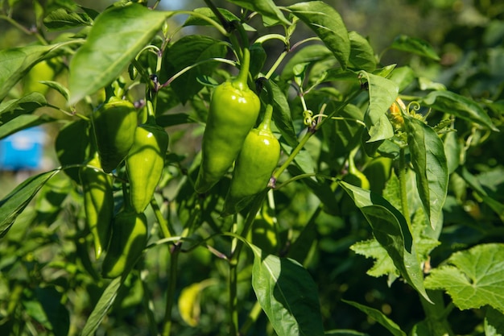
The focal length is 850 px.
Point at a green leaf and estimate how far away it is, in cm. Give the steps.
Location: (390, 234)
Endpoints: (340, 180), (429, 301)
Span in pixels = √((429 - 340)² + (301 - 180)²) = 150 px
Physical span ≈ 12.4 cm
Distance from the camera = focal length · physical span / span in pixels = 850 · 12.4 / 150 = 70.3 cm
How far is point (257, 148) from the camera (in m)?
0.72
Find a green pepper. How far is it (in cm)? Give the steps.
Location: (227, 127)
Endpoints: (204, 192), (249, 53)
Span in pixels = √((249 - 204)² + (192 - 53)²) = 146 px
Physical span ≈ 12.0 cm
Distance from the camera = focal length · physical span / span in pixels = 850 · 12.0 / 146 = 69.9 cm
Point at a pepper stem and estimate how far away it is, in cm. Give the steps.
Location: (243, 69)
Endpoints: (240, 88), (247, 47)
Span in pixels = √((247 - 240)² + (88 - 47)²) = 42 px
Physical span ≈ 3.3 cm
Distance from the camera = focal length · physical span / span in pixels = 850 · 3.3 / 42 = 66.8 cm
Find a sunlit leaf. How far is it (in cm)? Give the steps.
Location: (428, 167)
Endpoints: (418, 119), (440, 225)
Span in pixels = √((440 - 418)² + (225 - 119)²) = 108 px
Physical span ≈ 8.9 cm
Distance from the camera = focal length · physical span / span in pixels = 850 · 8.9 / 108 = 70.0 cm
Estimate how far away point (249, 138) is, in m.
0.73
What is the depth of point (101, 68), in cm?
58.0
